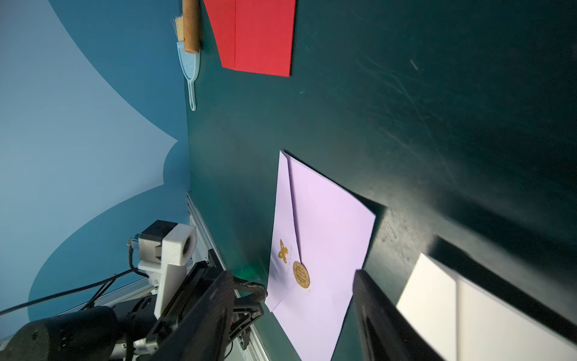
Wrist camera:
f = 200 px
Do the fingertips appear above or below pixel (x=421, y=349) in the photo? above
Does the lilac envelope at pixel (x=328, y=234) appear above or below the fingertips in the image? above
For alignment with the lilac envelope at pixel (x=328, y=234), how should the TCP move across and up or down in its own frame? 1.3 in to the right, 1.3 in down
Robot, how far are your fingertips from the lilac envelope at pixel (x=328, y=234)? approx 3.1 in
